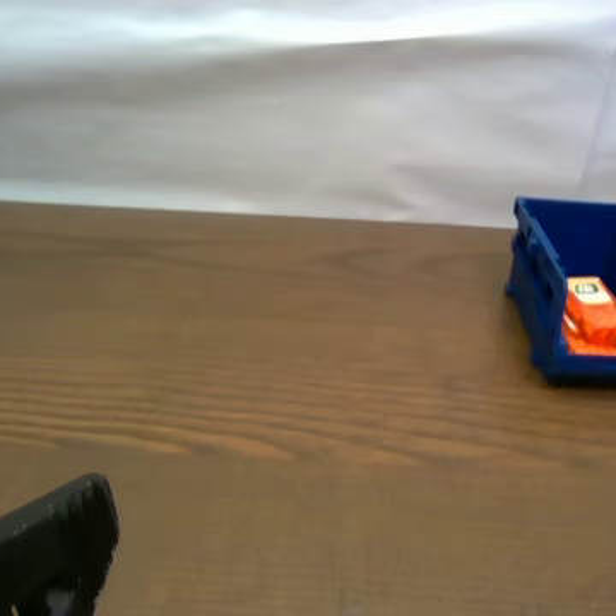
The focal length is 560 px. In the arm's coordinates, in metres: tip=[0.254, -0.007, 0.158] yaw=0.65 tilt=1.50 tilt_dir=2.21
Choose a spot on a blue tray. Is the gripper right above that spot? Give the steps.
Blue tray: at (529, 291)
Spot straight below the gripper: below the image
Offset right in the image ≈ 0.111 m
Offset up in the image ≈ 0.318 m
Image right, in the arm's axes = (cos(yaw), sin(yaw)) = (cos(0.65), sin(0.65)) = (0.796, 0.605)
Image up, in the arm's axes = (-sin(yaw), cos(yaw)) = (-0.605, 0.796)
Move = offset right × image right + offset up × image up = 0.111 × (0.796, 0.605) + 0.318 × (-0.605, 0.796) = (-0.104, 0.320) m
Goal = tip + move = (0.254, -0.007) + (-0.104, 0.320) = (0.150, 0.313) m
Length of the move = √((-0.104)² + 0.320²) = 0.336 m
Lined up (within 0.02 m)? 0.336 ≥ 0.02, so no
